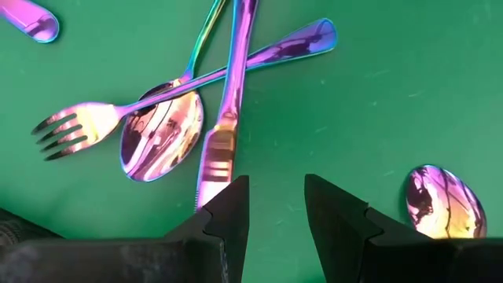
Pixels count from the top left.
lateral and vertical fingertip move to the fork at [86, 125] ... Left 114 mm, then up 13 mm
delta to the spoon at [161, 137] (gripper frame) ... Left 69 mm, then up 4 mm, then forward 57 mm
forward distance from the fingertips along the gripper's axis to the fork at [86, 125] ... 55 mm
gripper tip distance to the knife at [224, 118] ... 72 mm
